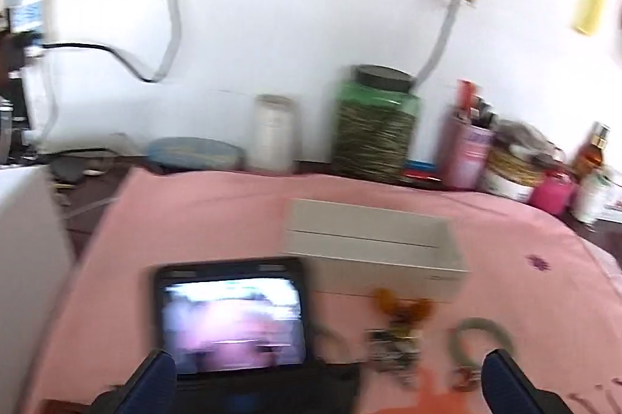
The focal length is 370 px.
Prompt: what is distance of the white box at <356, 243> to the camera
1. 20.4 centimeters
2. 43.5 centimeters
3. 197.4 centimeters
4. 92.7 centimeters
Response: 2.

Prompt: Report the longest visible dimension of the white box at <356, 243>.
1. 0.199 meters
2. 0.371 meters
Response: 1.

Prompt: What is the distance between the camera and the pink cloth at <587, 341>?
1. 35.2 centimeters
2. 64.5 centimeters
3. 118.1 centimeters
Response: 1.

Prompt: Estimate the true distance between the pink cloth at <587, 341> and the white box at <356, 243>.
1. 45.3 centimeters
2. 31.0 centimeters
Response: 2.

